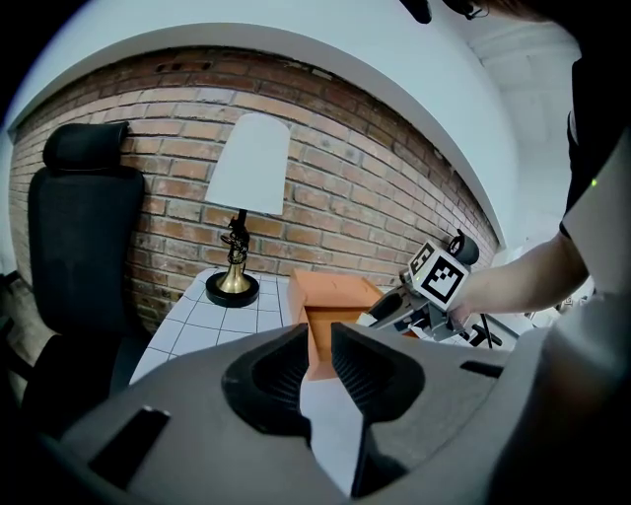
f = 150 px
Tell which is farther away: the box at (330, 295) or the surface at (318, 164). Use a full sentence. Comparing how far the box at (330, 295) and the surface at (318, 164) are from the camera, the farther is the surface at (318, 164).
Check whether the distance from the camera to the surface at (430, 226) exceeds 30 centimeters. yes
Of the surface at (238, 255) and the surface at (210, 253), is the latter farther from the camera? yes
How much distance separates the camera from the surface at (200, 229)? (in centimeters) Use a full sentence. The surface at (200, 229) lies at roughly 37.4 centimeters from the camera.
